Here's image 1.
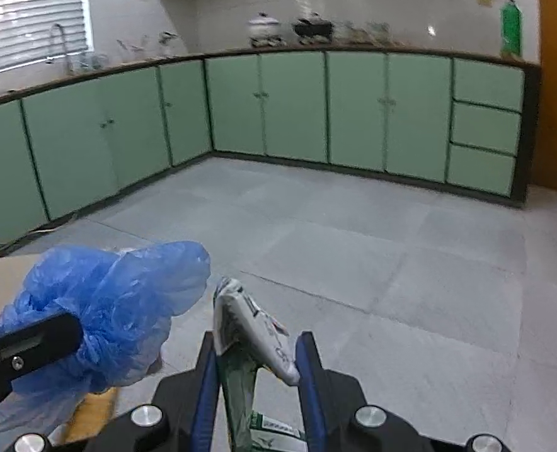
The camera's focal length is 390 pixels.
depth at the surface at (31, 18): 179.1 cm
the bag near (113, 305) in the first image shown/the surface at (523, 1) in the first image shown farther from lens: the surface at (523, 1) in the first image shown
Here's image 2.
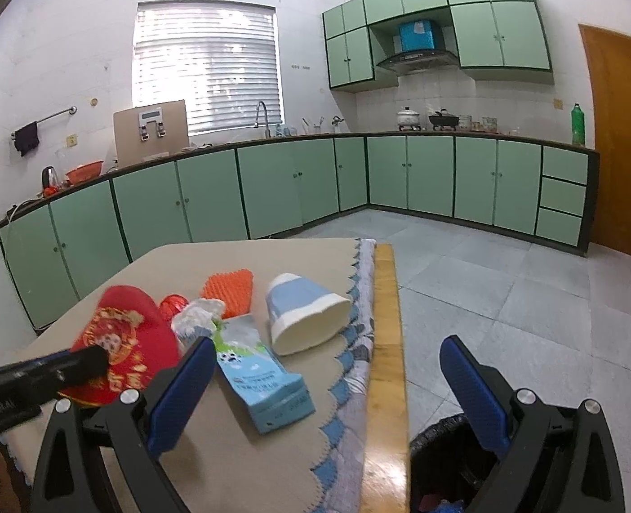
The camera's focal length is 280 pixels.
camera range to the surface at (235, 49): 189.9 cm
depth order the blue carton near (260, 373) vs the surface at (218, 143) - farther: the surface at (218, 143)
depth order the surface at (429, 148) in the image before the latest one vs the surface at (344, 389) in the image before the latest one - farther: the surface at (429, 148) in the image before the latest one
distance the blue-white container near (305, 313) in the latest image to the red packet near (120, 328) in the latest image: 15.7 cm
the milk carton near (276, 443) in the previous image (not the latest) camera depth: 11.1 cm
